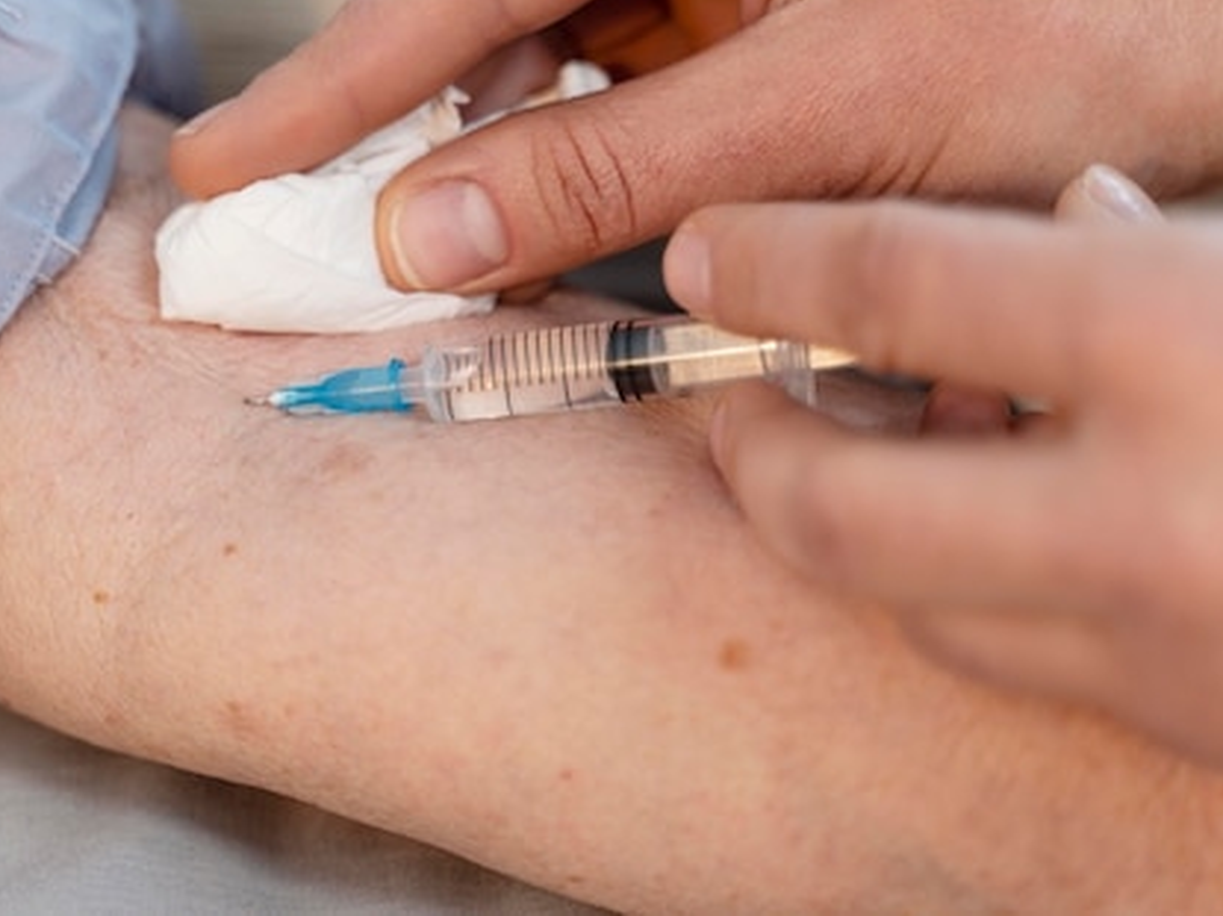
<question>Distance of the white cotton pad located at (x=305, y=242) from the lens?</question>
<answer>37.3 centimetres.</answer>
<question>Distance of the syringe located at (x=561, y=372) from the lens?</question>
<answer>35.7 centimetres.</answer>
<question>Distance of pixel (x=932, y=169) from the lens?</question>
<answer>37.8 centimetres.</answer>
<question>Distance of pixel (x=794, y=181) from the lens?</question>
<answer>37.6 centimetres.</answer>
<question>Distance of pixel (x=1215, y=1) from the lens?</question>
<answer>37.9 centimetres.</answer>
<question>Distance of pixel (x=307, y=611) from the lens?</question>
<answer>33.9 centimetres.</answer>
